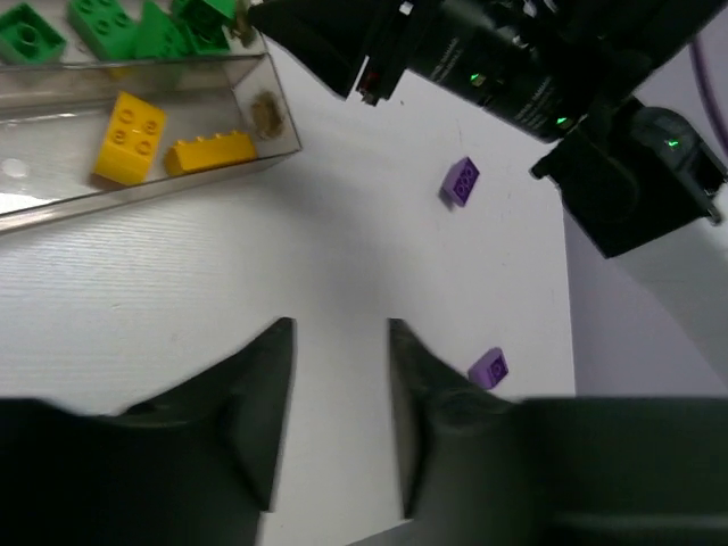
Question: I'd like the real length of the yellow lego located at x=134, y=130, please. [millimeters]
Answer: 59 mm.

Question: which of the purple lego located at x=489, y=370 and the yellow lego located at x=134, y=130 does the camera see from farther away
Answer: The purple lego.

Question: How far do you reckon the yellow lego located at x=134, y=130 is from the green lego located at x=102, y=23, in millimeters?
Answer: 86 mm.

